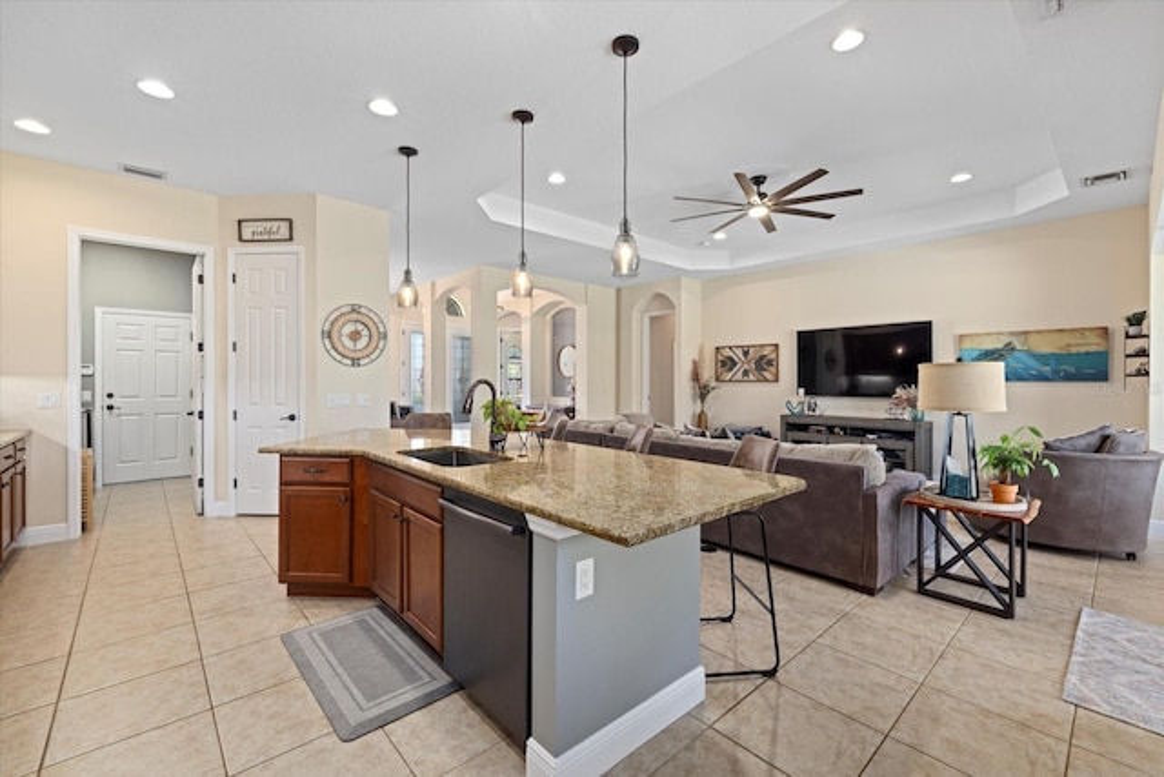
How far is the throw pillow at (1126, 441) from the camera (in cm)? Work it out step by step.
Edges: (1101, 444), (1147, 444)
True size ~ 32.3 cm
Size in the image = 1147 - 1101 = 46 px
Focal length ~ 530 px
Distance from the camera = focal length * true size / size in the image = 530 * 32.3 / 46 = 372.2 cm
